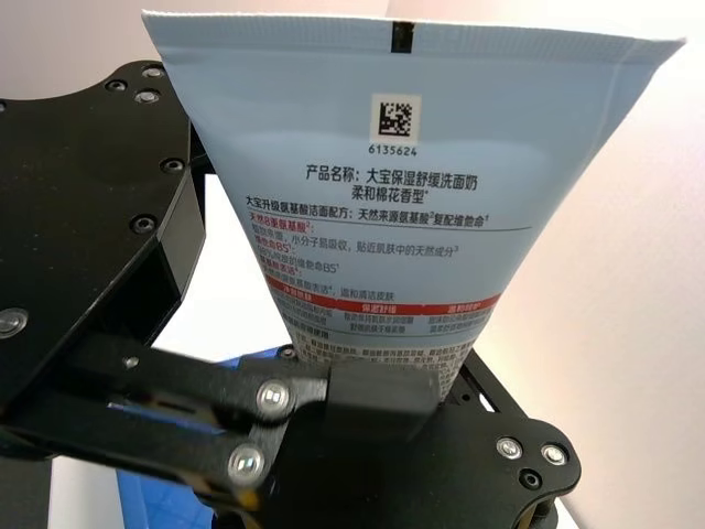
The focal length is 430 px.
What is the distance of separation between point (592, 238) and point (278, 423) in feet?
1.336

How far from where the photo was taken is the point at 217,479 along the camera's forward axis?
85 millimetres

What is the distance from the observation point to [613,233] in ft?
1.289

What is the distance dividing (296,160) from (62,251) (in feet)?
0.167

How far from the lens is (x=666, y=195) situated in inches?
13.77

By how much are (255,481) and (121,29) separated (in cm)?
67.3

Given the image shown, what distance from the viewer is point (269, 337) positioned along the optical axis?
559 millimetres

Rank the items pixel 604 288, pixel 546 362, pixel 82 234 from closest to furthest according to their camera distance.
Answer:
pixel 82 234, pixel 604 288, pixel 546 362

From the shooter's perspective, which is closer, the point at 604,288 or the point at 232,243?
the point at 604,288

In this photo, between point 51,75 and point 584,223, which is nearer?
point 584,223

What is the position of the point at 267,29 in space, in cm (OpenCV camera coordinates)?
(-1.2, -3.3, 6.1)

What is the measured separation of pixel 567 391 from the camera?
45.9cm

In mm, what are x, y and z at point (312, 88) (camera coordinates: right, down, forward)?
(-6, -26, 65)

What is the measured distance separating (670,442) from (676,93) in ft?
0.945

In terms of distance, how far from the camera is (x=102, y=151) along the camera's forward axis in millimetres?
99

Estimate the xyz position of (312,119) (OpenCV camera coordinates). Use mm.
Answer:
(-7, -22, 67)

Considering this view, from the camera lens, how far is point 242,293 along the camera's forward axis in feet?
1.949

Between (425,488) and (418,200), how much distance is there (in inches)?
2.66

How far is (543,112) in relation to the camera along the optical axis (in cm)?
6.3

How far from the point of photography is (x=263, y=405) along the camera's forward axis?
0.301ft

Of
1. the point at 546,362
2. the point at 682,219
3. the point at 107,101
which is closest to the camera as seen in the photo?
the point at 107,101
